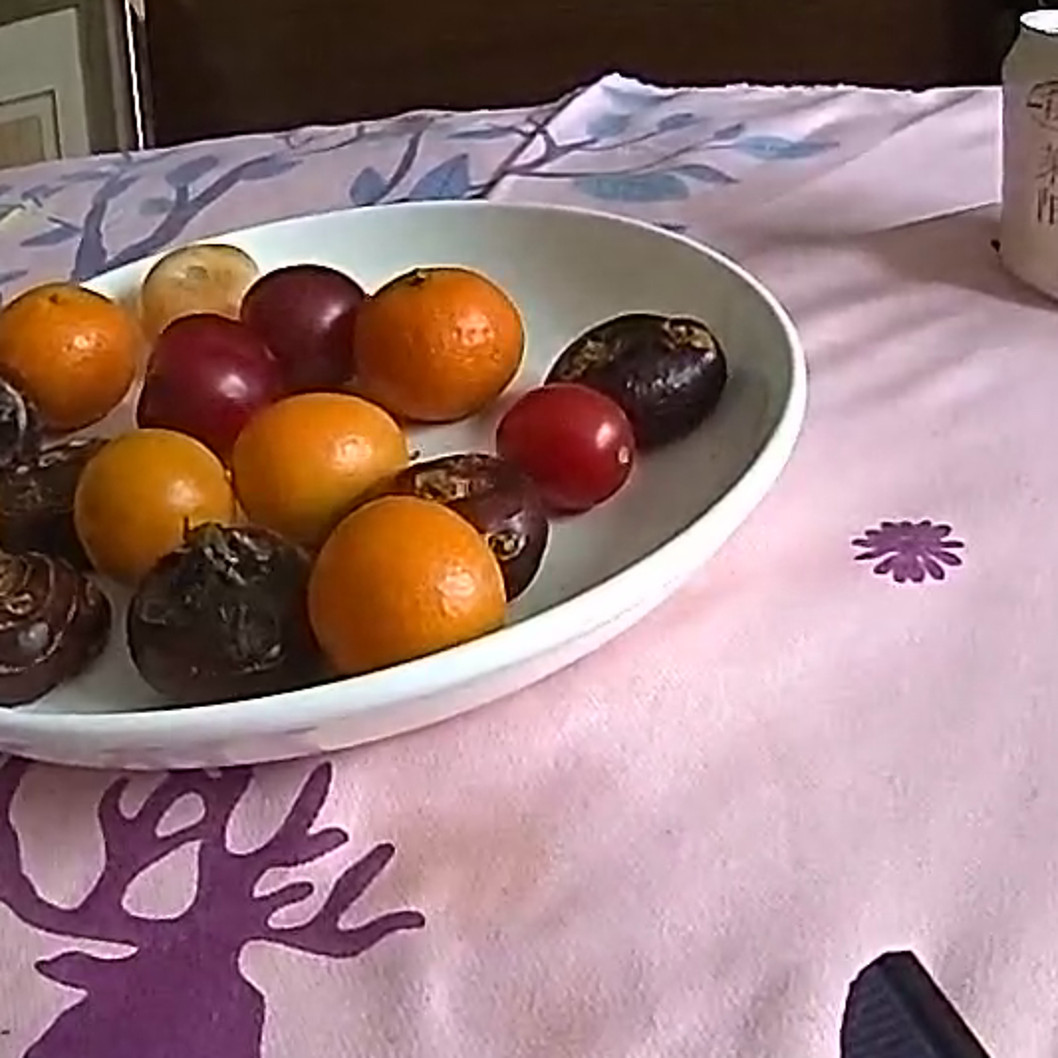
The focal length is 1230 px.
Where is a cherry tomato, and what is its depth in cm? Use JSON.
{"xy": [574, 445], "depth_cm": 26.9}
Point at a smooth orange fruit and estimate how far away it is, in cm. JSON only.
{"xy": [409, 580], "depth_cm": 21.7}
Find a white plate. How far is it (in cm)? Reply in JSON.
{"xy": [574, 266], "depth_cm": 35.7}
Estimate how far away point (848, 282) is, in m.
0.372
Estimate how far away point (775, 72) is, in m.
1.006
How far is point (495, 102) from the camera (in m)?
1.094
